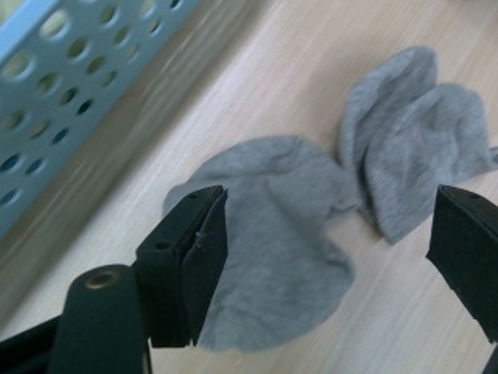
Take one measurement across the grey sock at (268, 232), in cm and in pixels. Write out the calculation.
Physical span: about 9.8 cm
Edges: (245, 144), (296, 337)
Span in pixels = sqrt((296 - 245)^2 + (337 - 144)^2) = 200 px
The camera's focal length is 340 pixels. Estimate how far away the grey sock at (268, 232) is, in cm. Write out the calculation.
Depth = focal length * physical span / span in pixels = 340 * 9.8 / 200 = 16.7 cm
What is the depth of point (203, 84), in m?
0.169
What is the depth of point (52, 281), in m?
0.154
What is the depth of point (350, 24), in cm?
18.6
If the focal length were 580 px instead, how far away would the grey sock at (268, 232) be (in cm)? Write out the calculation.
Depth = focal length * physical span / span in pixels = 580 * 9.8 / 200 = 28.4 cm
